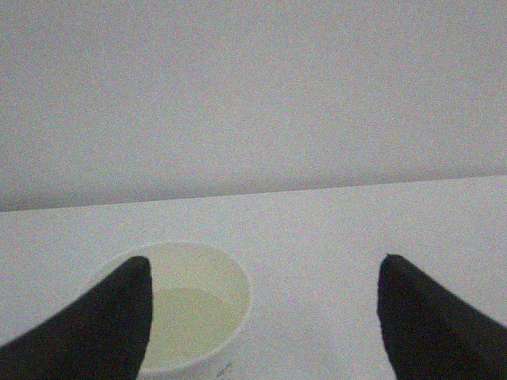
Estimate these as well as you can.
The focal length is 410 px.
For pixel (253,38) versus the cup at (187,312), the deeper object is pixel (253,38).
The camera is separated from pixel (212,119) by 471mm.
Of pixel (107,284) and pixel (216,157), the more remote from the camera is pixel (216,157).
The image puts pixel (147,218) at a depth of 462mm.
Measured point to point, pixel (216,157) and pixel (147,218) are 109mm apart.
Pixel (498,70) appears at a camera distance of 499mm.
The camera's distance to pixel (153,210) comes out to 475mm.
